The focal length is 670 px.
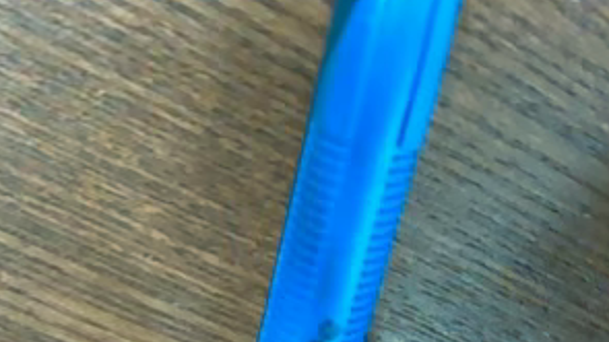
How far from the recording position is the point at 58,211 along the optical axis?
0.254 ft

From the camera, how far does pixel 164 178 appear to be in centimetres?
7.7

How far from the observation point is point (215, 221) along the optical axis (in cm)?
7.9

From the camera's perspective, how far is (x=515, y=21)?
0.074 metres

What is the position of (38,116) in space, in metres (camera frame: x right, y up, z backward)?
(-0.029, 0.006, -0.074)

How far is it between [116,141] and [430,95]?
1.36 inches

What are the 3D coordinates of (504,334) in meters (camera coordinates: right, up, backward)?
(0.027, -0.022, -0.088)

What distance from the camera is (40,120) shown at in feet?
0.242

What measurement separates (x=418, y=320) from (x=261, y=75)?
0.038 meters

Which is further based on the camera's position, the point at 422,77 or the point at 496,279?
the point at 496,279

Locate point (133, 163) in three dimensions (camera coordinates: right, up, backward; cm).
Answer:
(-2.0, 0.1, -7.6)

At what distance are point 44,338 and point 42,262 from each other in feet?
0.036

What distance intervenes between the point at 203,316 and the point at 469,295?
0.112ft

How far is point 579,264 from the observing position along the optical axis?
8.5 centimetres

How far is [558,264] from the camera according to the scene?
8.5 cm

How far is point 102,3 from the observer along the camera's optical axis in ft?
0.230

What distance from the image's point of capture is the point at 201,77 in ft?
0.241

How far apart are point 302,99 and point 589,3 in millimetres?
32
